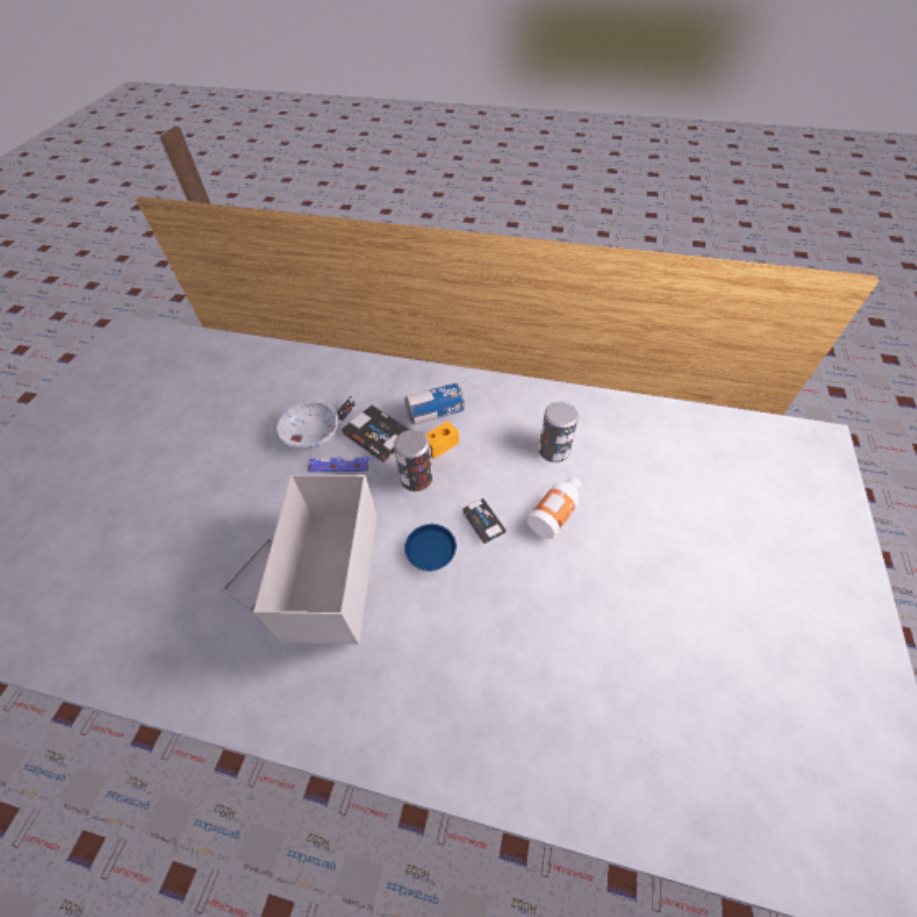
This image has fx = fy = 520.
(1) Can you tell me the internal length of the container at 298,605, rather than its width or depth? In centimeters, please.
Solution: 24 cm
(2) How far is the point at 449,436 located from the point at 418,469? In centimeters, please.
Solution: 13 cm
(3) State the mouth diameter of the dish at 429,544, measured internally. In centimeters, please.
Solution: 9 cm
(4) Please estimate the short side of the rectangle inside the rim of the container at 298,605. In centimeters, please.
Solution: 13 cm
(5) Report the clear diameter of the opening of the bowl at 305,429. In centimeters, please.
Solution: 12 cm
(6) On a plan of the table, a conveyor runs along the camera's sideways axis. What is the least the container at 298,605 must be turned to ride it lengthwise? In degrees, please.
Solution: 88°
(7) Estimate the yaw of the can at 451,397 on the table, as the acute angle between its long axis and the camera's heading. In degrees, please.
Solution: 72°
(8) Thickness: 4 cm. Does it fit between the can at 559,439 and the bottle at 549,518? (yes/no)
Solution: yes
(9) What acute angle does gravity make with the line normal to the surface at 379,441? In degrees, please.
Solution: 1°
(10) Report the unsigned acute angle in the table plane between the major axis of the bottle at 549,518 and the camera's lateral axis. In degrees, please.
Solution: 53°
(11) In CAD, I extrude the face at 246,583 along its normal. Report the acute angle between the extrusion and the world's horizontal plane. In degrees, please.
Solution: 89°
